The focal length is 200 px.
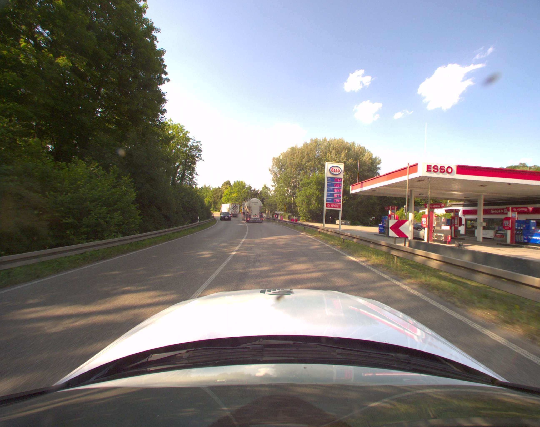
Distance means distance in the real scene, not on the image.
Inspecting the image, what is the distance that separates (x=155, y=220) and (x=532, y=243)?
2871 cm

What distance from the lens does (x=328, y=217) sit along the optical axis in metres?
63.4

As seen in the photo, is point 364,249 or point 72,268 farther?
point 364,249

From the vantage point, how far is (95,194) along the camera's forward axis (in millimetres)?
8534

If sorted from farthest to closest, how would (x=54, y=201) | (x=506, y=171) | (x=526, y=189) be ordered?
1. (x=526, y=189)
2. (x=506, y=171)
3. (x=54, y=201)

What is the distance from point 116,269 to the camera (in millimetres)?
5736

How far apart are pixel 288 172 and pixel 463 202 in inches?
2027

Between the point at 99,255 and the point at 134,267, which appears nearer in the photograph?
the point at 134,267

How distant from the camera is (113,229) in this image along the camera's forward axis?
9073 mm

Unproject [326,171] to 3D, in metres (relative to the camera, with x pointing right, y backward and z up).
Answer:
(5.12, -19.71, 3.96)

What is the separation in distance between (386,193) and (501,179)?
33.2 ft

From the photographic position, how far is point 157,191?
15.3 m

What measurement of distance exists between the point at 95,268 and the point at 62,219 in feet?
13.0

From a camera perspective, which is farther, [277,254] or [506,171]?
[506,171]

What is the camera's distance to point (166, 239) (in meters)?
11.8

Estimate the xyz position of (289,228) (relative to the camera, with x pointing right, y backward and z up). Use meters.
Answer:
(1.55, -20.14, -1.59)

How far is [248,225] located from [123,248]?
1761cm

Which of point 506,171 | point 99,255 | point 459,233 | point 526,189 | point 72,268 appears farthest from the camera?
point 459,233

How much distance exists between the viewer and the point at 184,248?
912 cm

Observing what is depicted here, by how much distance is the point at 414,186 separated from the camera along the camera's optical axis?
709 inches

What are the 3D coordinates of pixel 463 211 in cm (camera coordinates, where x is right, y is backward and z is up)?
(2379, -2531, 9)

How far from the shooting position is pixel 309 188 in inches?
2395

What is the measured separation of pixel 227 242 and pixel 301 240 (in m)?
4.06
